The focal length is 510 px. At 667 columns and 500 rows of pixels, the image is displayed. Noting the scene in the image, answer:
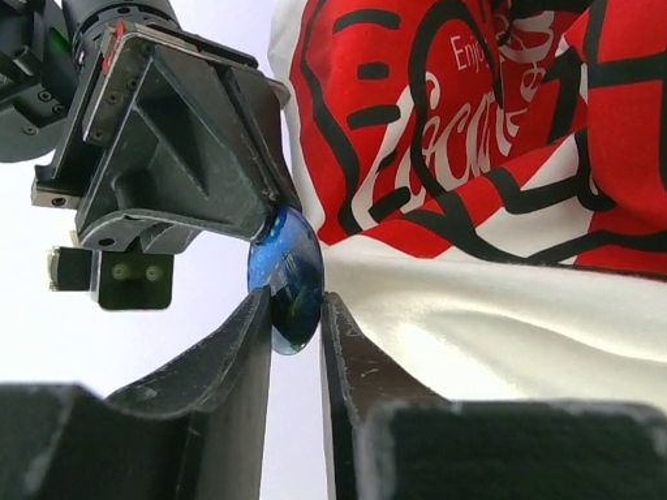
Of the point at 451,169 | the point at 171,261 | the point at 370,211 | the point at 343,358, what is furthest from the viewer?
the point at 171,261

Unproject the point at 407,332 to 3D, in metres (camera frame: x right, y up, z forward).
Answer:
(0.022, -0.025, 0.154)

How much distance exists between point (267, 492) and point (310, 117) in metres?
0.536

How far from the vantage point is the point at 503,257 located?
15.7cm

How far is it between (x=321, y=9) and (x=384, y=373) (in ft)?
0.514

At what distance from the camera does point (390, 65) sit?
18.5 cm

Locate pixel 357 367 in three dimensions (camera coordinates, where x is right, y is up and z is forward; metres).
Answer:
(0.004, -0.021, 0.090)

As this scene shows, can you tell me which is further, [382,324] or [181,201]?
[181,201]

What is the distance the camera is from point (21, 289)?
58.3 cm

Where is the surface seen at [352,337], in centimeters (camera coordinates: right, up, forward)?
(0.4, -1.8, 10.6)

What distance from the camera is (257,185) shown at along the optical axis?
0.498 ft

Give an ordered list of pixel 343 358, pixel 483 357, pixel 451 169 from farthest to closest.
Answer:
pixel 451 169, pixel 483 357, pixel 343 358

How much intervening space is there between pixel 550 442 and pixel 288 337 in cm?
11.4

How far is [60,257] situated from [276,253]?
0.163 meters

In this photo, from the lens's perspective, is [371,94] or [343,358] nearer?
[343,358]

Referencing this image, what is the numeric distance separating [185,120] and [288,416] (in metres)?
0.494

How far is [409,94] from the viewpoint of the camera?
187 mm

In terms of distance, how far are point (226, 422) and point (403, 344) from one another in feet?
0.292

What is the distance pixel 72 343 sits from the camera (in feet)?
1.998

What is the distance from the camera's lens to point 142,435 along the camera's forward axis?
0.044 metres

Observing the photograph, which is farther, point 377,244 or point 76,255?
point 76,255

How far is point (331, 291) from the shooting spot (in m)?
0.157

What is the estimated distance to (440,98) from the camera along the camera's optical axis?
0.649 feet
